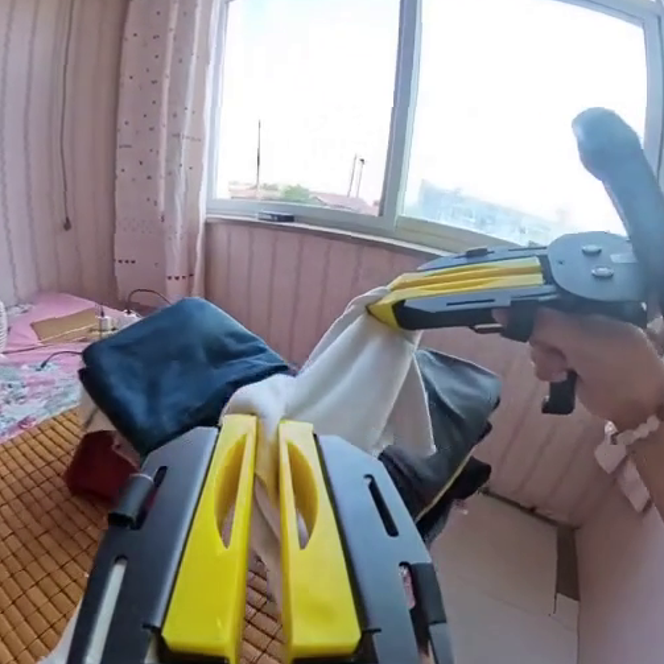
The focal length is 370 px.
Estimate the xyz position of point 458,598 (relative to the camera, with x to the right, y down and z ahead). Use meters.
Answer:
(0.531, 0.974, 1.148)

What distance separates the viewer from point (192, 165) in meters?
1.783

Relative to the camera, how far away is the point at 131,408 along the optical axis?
1.982 feet

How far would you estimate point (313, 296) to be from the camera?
6.317 ft

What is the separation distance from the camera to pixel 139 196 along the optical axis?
195.8 centimetres

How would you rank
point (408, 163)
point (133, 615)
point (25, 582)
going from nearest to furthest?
point (133, 615) < point (25, 582) < point (408, 163)

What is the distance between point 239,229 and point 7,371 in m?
1.346

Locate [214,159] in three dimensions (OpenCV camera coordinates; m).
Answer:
(-0.630, -1.021, 1.995)

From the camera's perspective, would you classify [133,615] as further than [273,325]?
No

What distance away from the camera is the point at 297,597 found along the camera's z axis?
5.8 centimetres

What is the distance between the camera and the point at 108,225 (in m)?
2.097

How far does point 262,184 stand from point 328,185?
39.3 centimetres

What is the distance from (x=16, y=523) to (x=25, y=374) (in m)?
0.715

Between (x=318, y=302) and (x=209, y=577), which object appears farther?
(x=318, y=302)

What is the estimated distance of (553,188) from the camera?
1442 millimetres

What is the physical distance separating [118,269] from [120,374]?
73.58 inches

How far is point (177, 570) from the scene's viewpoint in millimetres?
59

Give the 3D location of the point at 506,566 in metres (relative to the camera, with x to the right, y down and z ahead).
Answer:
(0.804, 0.957, 1.322)

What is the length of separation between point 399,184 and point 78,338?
5.149ft

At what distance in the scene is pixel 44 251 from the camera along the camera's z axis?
1.752m

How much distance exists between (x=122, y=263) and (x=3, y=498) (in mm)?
1888

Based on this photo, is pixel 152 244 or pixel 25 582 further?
pixel 152 244

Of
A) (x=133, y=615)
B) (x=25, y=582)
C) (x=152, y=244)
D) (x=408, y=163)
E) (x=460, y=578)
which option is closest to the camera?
(x=133, y=615)
